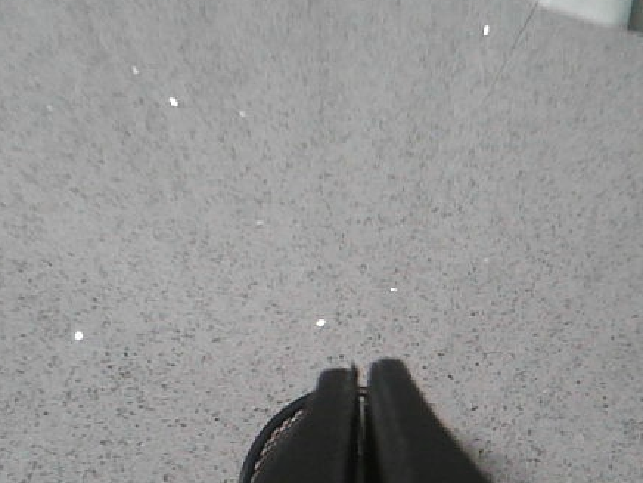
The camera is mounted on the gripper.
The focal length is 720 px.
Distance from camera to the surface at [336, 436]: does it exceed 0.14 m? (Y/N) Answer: N
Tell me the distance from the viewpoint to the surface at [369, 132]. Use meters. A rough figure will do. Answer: 0.51
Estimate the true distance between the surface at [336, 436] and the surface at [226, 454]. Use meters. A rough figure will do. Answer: 0.32
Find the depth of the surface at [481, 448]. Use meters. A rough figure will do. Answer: 0.39
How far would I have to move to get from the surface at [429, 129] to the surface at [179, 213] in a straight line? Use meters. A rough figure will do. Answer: 0.18
